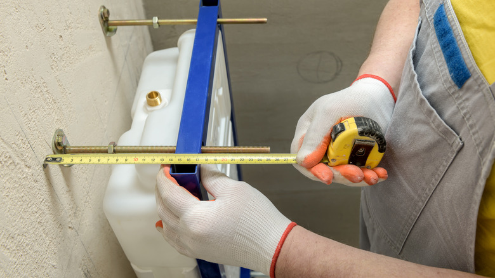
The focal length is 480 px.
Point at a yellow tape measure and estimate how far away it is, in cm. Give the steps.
Position in the image: (172, 159)
Edges: (44, 159), (294, 157)
Size in pixels = sqrt((294 - 44)^2 + (159 - 157)^2) = 250 px
Physical size: about 27.3 cm
Distance = focal length * physical size / size in pixels = 480 * 27.3 / 250 = 52.4 cm
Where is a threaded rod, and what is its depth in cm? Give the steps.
Position in the image: (164, 149)
Edges: (63, 149), (269, 149)
Size in pixels = 269 - 63 = 206 px
Physical size: about 23.1 cm
Distance = focal length * physical size / size in pixels = 480 * 23.1 / 206 = 53.8 cm
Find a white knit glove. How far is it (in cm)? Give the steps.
Position in the image: (332, 113)
Edges: (308, 176), (378, 77)
Size in pixels = sqrt((378 - 308)^2 + (176 - 77)^2) = 121 px
Physical size: about 14.7 cm
Distance = focal length * physical size / size in pixels = 480 * 14.7 / 121 = 58.3 cm
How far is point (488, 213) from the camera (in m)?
0.469
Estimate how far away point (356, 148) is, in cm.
53.6
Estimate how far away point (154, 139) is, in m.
0.579
